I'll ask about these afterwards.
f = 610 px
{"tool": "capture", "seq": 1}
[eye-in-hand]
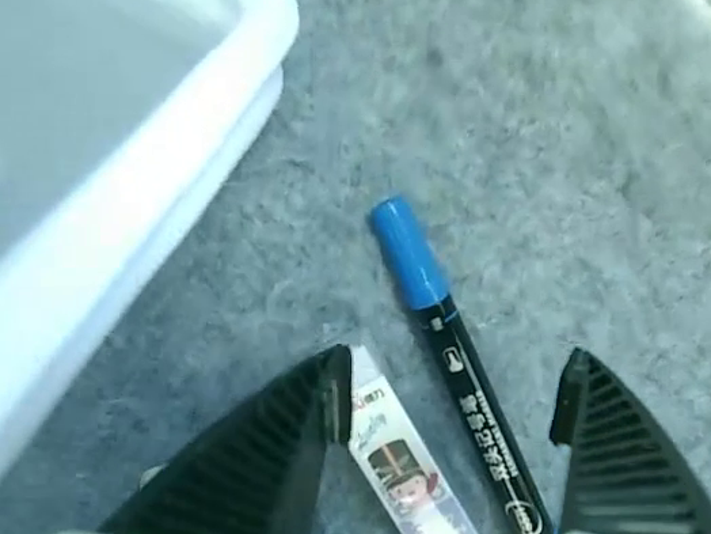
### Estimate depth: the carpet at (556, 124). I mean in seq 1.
14.1 cm

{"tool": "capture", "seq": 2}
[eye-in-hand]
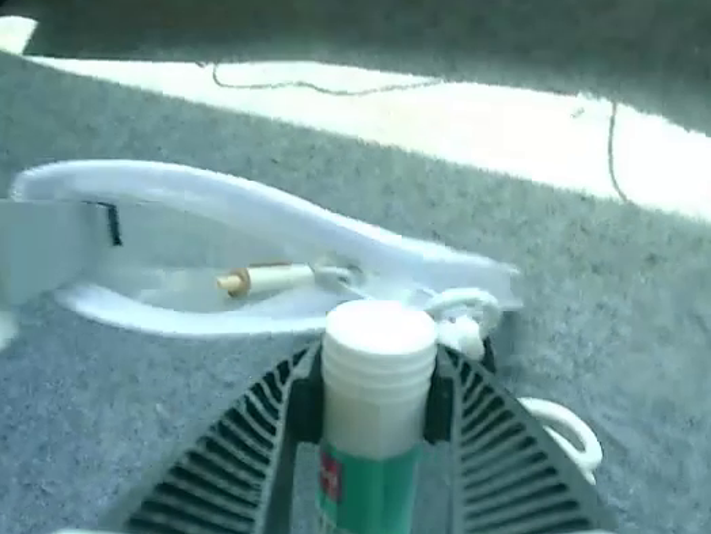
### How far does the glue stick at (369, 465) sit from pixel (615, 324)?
23.8 cm

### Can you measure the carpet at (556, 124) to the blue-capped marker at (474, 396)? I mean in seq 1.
6.7 cm

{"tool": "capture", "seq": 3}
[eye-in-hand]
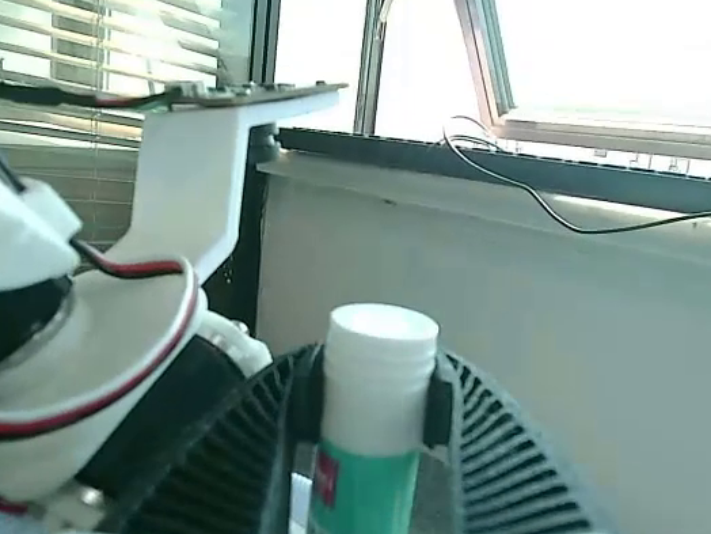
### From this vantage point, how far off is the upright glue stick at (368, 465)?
11.5 cm

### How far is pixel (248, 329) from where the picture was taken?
79.9 cm

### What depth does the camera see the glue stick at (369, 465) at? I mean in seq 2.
12.3 cm

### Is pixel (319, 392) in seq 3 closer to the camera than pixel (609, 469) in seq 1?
nope

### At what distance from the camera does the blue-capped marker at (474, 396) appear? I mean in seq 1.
14.6 cm

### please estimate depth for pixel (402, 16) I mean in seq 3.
87.9 cm

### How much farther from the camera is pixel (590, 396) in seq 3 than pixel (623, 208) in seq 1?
32.8 cm

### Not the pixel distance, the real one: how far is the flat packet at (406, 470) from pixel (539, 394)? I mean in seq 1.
4.0 cm

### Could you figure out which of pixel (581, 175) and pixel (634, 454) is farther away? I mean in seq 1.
pixel (581, 175)

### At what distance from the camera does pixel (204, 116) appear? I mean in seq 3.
13.7 cm

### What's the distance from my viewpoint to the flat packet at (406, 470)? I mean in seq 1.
14.5 cm

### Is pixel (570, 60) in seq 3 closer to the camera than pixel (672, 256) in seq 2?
nope

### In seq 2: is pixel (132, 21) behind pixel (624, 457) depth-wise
yep

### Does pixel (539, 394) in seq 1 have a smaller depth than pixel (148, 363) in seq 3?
nope

